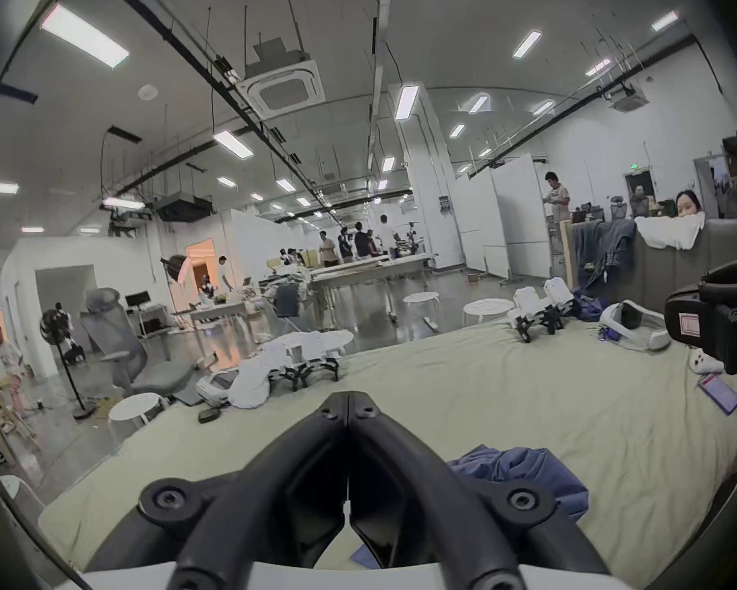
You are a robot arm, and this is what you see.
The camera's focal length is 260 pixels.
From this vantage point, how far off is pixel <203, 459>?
approx. 0.5 m
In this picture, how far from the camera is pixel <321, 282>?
approx. 2.4 m
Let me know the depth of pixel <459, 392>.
approx. 0.7 m
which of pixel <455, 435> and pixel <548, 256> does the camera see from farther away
pixel <548, 256>
